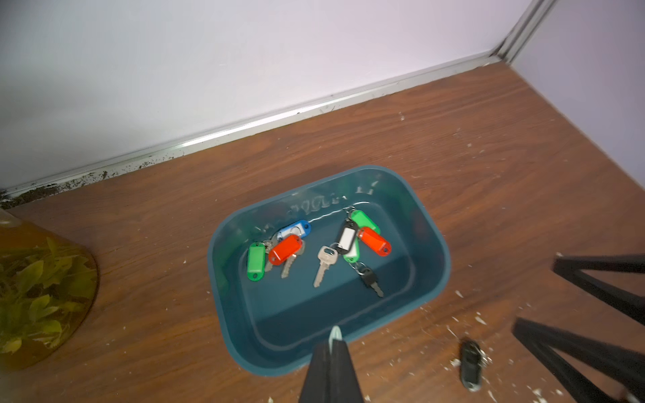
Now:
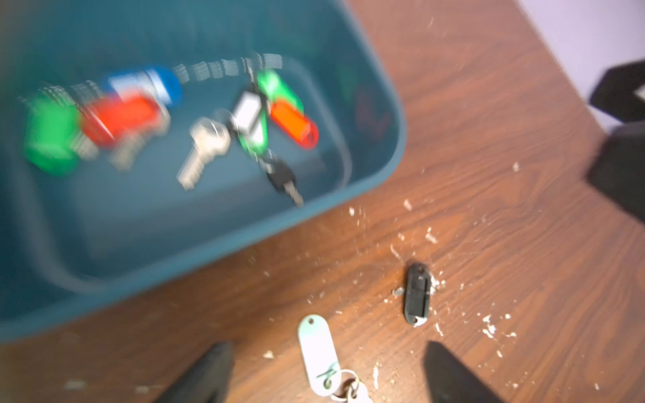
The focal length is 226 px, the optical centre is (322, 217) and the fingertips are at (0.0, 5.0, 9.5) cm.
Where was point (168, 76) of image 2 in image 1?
[306, 224]
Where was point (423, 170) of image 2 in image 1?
[470, 265]
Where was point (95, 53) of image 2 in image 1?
[276, 222]
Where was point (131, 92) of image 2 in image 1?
[289, 237]
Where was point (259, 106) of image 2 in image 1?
[353, 234]
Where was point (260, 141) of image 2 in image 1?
[355, 255]
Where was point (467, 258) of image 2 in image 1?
[515, 338]
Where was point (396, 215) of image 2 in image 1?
[450, 302]
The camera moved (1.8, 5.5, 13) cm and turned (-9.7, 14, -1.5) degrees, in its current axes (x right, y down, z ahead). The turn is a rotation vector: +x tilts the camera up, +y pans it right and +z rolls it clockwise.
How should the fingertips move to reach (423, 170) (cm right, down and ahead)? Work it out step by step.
In image 1: (470, 265)
Lens distortion: small, but non-square pixels can throw off triangulation
Depth by eye ≈ 23.6 cm
Right of the camera ≈ 10.5 cm
Down from the camera ≈ -4.6 cm
Offset = (right, down, depth) - fingertips = (10.5, -4.6, 23.6) - (0.0, 5.0, 9.5) = (10.5, -9.6, 14.1) cm
Between the fingers? no
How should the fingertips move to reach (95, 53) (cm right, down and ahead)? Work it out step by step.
In image 1: (276, 222)
Lens distortion: small, but non-square pixels can throw off triangulation
Depth by eye ≈ 15.1 cm
Right of the camera ≈ -15.1 cm
Down from the camera ≈ -10.3 cm
Offset = (right, down, depth) - fingertips = (-15.1, -10.3, 15.1) - (0.0, 5.0, 9.5) = (-15.1, -15.3, 5.6) cm
Between the fingers? no
